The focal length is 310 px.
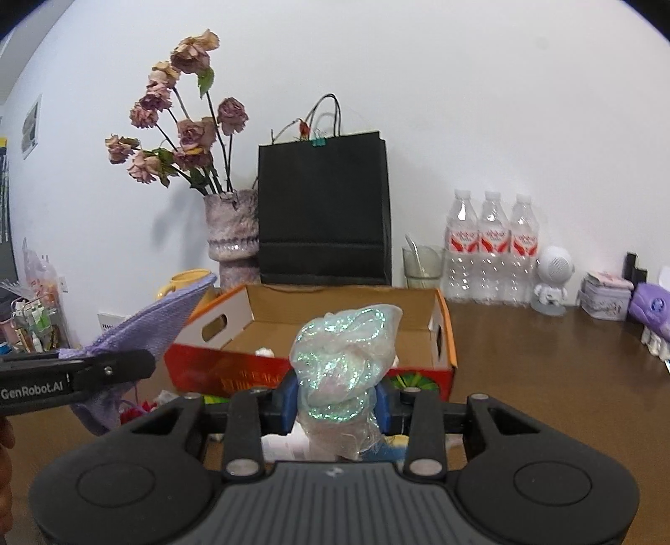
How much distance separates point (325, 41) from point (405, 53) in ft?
0.604

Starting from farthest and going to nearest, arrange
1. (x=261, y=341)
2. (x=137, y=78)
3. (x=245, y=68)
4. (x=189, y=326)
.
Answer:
1. (x=137, y=78)
2. (x=245, y=68)
3. (x=261, y=341)
4. (x=189, y=326)

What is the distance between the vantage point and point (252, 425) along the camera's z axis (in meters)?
0.073

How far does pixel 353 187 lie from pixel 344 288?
183 mm

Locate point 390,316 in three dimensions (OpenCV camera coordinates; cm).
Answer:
(2.4, 0.7, 13.7)

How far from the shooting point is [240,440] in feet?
0.215

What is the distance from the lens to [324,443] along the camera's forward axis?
0.117 m

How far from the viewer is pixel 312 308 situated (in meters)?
0.517

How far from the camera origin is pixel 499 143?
506mm

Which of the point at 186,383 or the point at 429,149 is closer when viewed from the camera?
the point at 186,383

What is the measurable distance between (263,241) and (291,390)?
0.540 metres

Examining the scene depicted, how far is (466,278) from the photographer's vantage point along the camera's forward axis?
58.0 cm

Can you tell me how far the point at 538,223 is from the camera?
0.498 m

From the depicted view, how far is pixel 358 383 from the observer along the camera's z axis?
113 millimetres

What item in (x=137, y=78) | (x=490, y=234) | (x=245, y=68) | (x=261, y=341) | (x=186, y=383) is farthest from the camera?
(x=137, y=78)

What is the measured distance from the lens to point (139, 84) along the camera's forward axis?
0.686 m

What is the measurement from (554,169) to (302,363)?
659mm

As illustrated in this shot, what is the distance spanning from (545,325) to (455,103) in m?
0.466

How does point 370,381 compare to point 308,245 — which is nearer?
point 370,381

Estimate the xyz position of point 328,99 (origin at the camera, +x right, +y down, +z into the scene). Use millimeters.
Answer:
(-17, -438, 575)

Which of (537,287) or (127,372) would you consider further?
(537,287)

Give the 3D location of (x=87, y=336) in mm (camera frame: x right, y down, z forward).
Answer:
(-1274, 180, 1214)

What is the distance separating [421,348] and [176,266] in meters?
0.762
